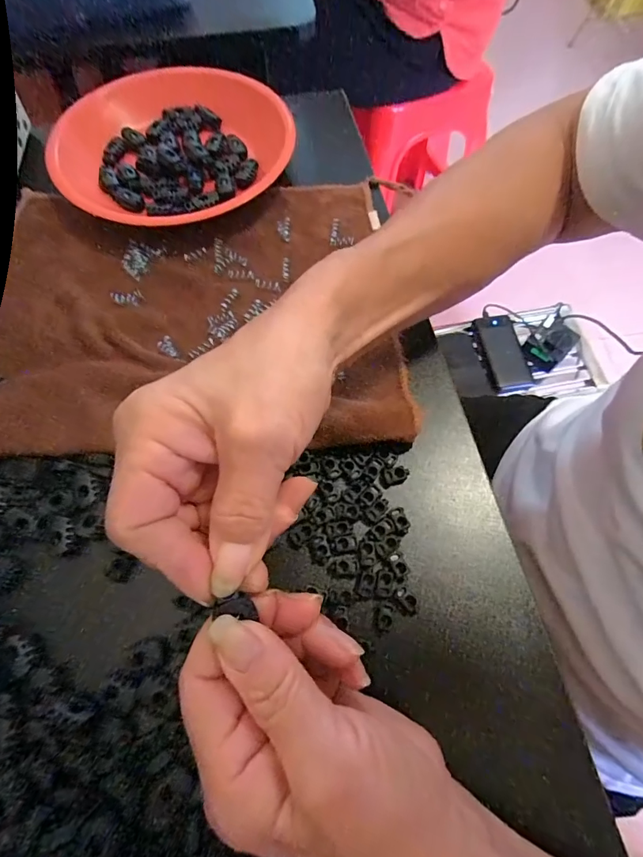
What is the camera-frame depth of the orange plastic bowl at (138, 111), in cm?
35.5
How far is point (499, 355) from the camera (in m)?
0.804
